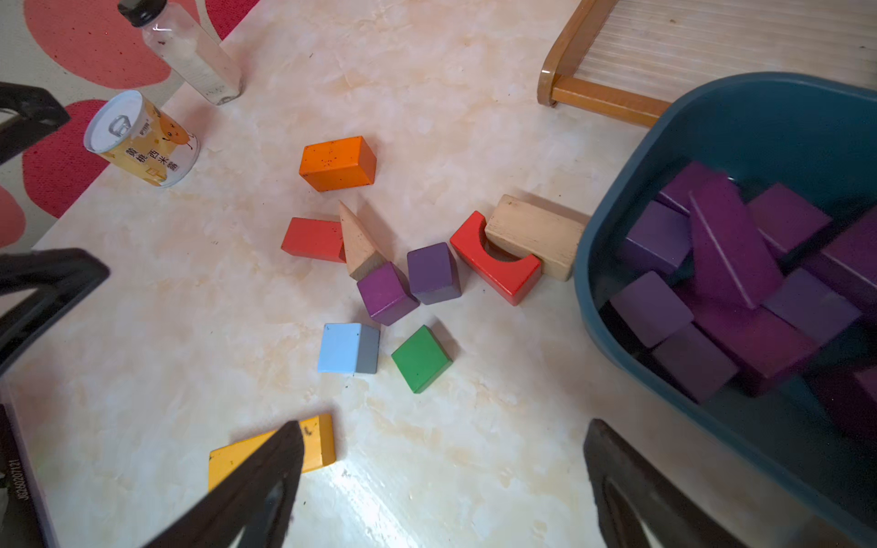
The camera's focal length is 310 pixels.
For the red arch block @ <513, 278> to get to the light-blue block @ <348, 349>, it must be dragged across the image to the left.
The side of the image the plain wood block @ <528, 231> must move toward to reach the light-blue block @ <348, 349> is the left.
The position of the plain wood block @ <528, 231>, relative to the purple brick @ <434, 275> in the camera's left/right, up/down and forward/back directions, is 6.1 cm to the right, 2.7 cm up and 0.6 cm back.
